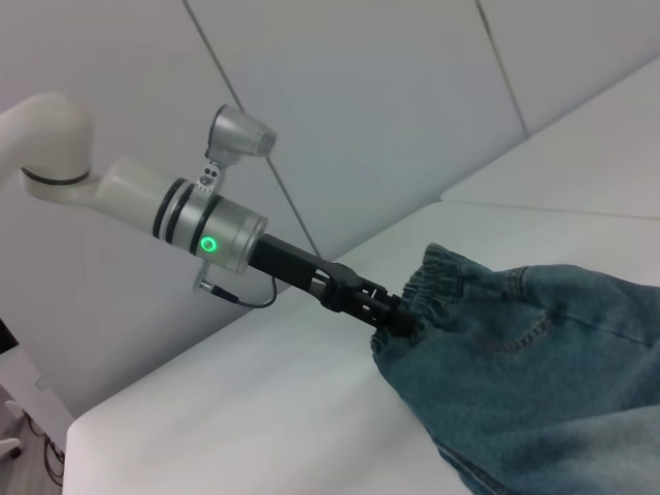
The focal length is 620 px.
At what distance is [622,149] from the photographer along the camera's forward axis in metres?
0.71

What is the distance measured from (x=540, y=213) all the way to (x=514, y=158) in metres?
0.23

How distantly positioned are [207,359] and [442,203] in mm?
371

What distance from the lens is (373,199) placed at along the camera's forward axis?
2.775 ft

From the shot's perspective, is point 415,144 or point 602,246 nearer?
point 602,246

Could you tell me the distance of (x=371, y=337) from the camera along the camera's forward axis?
0.54m

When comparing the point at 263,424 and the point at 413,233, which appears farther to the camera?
the point at 413,233

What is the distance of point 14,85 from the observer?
2.210ft

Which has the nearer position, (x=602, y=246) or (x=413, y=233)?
(x=602, y=246)

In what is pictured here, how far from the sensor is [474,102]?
33.67 inches

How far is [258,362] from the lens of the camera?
0.66 meters

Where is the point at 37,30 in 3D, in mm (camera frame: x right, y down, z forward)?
(-317, -232, 668)

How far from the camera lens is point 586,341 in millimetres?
423

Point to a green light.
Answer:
(209, 245)

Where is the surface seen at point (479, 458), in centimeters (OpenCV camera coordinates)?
(8.4, 12.3, 36.9)

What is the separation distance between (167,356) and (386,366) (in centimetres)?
40.5

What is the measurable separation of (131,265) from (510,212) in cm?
45.5

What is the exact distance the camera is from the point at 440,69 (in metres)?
0.83

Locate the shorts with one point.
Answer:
(536, 352)
